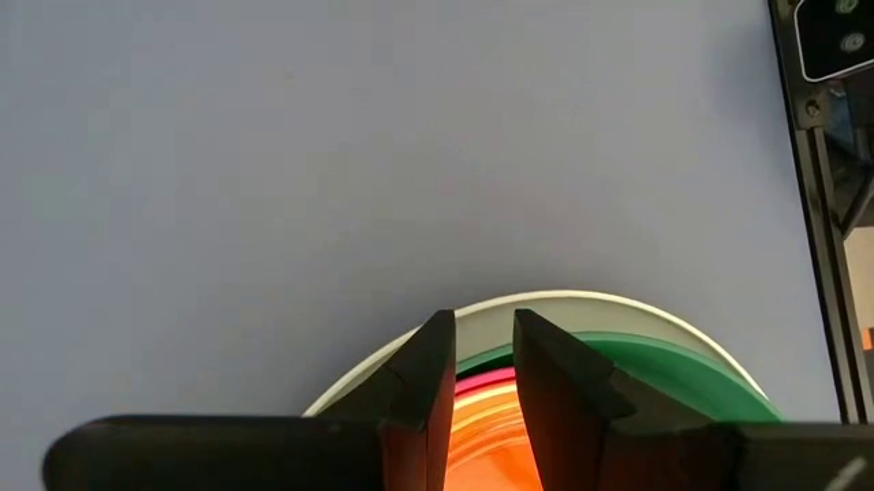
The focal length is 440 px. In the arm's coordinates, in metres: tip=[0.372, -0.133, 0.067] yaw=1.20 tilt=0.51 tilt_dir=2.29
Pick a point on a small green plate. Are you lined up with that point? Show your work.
Small green plate: pixel (680, 373)
Where the gripper would land: (421, 314)
Offset right in the picture ≈ 0.099 m
Offset up in the picture ≈ -0.024 m
Picture right, in the arm's axes = (cos(yaw), sin(yaw)) = (cos(1.20), sin(1.20)) = (0.362, 0.932)
Picture up, in the arm's axes = (-sin(yaw), cos(yaw)) = (-0.932, 0.362)
Move = offset right × picture right + offset up × picture up = 0.099 × (0.362, 0.932) + (-0.024) × (-0.932, 0.362) = (0.058, 0.084) m
New position = tip + move = (0.372, -0.133) + (0.058, 0.084) = (0.430, -0.049) m
Distance to move = √(0.058² + 0.084²) = 0.102 m
Lined up (within 0.02 m)? 0.102 ≥ 0.02, so no
